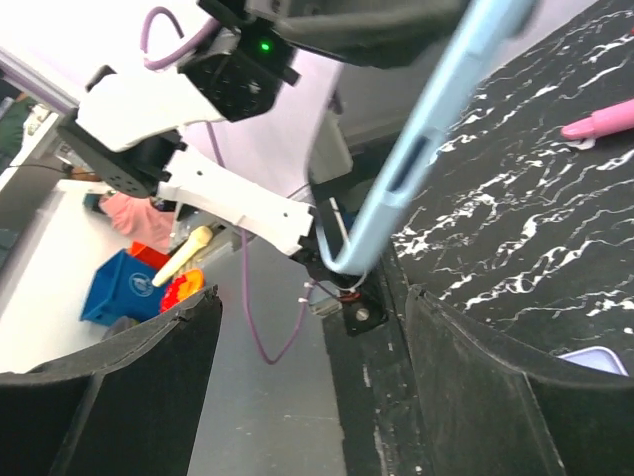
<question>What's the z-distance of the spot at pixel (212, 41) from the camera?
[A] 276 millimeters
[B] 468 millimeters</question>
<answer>A</answer>
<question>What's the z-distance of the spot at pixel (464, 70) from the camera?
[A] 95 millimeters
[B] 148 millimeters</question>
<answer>A</answer>
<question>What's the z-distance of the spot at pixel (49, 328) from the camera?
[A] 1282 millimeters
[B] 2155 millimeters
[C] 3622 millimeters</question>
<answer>B</answer>
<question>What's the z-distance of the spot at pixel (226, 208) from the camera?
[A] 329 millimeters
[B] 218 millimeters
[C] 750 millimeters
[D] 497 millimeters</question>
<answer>D</answer>
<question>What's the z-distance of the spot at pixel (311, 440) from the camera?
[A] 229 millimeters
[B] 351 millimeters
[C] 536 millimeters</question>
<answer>C</answer>
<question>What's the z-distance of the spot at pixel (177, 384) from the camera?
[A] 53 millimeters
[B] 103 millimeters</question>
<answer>B</answer>
